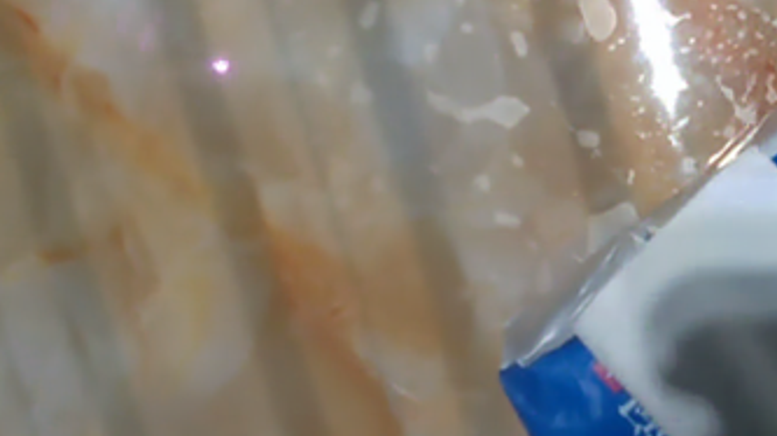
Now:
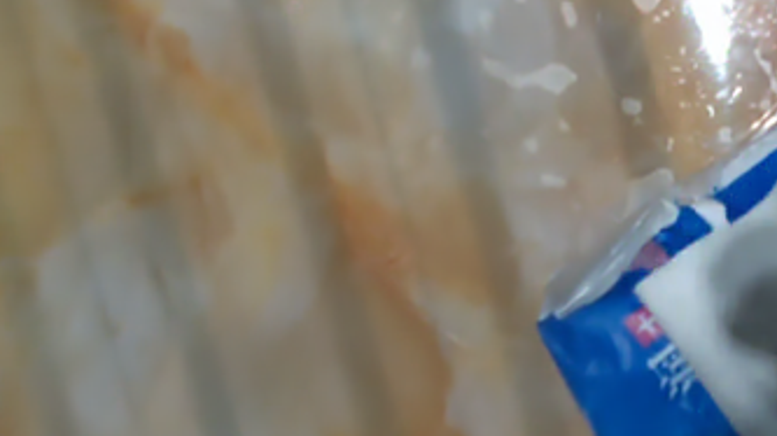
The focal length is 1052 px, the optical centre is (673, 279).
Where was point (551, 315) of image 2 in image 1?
[514, 364]
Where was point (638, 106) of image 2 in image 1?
[595, 138]
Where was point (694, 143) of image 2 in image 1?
[656, 175]
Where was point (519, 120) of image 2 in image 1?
[469, 155]
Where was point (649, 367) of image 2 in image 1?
[621, 414]
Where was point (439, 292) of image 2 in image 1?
[387, 343]
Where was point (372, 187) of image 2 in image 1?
[310, 233]
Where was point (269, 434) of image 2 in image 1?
out of view
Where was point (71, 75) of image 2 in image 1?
out of view
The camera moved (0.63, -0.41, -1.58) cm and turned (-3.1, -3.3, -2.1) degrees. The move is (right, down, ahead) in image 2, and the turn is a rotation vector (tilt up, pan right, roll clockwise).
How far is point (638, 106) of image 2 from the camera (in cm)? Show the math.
In image 1: (595, 138)
Lens distortion: small
With the camera's turn undone = (595, 138) rotated by (3.1, 3.3, 2.1) degrees = (662, 78)
Shift in y = 78 − 106 = -28 px
Pixels from centre = 78 − 279 = -201 px
Depth = (focal length × move down − pixels from centre × move ahead) ÷ shift = (1052 × (-0.41) − (-201) × (-1.58)) ÷ (-28) = (-431.32 − 317.58) ÷ (-28) = -748.9 ÷ (-28) = 26.7 cm
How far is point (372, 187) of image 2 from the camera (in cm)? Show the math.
In image 1: (310, 233)
Lens distortion: small
With the camera's turn undone = (310, 233) rotated by (3.1, 3.3, 2.1) degrees = (378, 165)
Shift in y = 165 − 187 = -22 px
Pixels from centre = 165 − 279 = -114 px
Depth = (focal length × move down − pixels from centre × move ahead) ÷ shift = (1052 × (-0.41) − (-114) × (-1.58)) ÷ (-22) = (-431.32 − 180.12) ÷ (-22) = -611.44 ÷ (-22) = 27.8 cm
